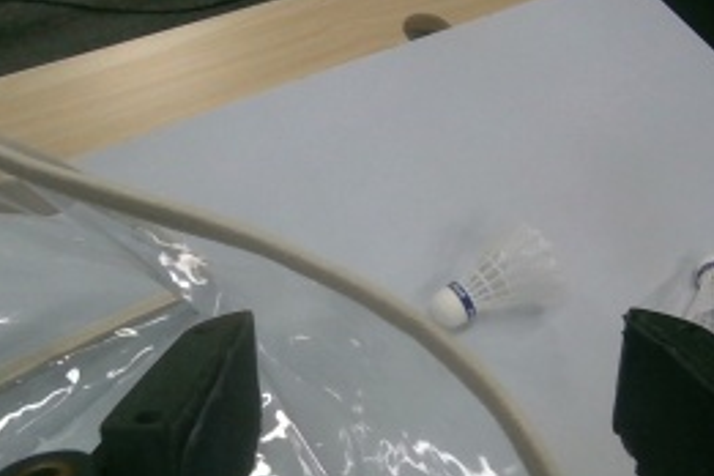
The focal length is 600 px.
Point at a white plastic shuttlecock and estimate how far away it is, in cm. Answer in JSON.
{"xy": [515, 277], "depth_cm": 36.2}
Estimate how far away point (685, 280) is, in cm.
44.7
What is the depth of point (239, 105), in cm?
41.7
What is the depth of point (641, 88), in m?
0.528
